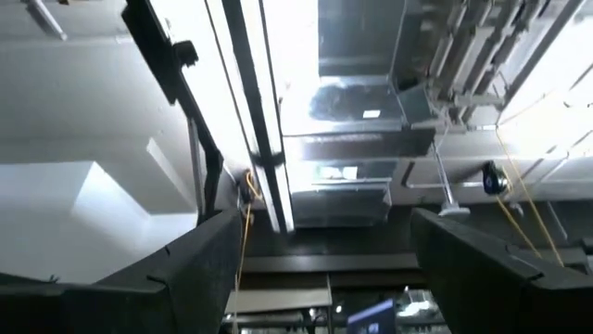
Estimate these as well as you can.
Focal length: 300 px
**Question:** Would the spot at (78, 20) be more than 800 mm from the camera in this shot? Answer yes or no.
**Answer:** yes

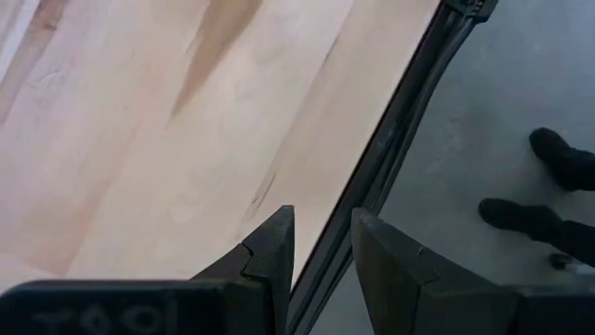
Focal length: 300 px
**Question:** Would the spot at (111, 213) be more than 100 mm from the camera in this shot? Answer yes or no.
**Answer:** yes

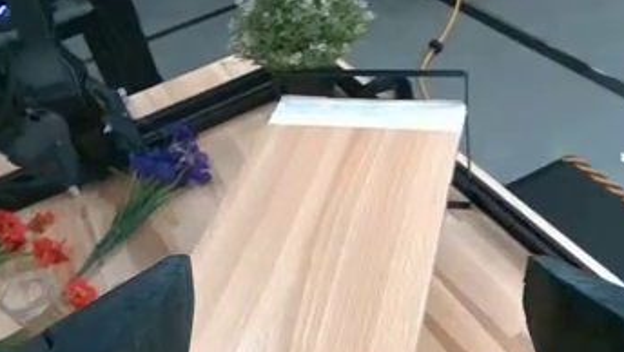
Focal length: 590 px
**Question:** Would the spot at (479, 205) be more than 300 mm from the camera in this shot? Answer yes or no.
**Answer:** yes

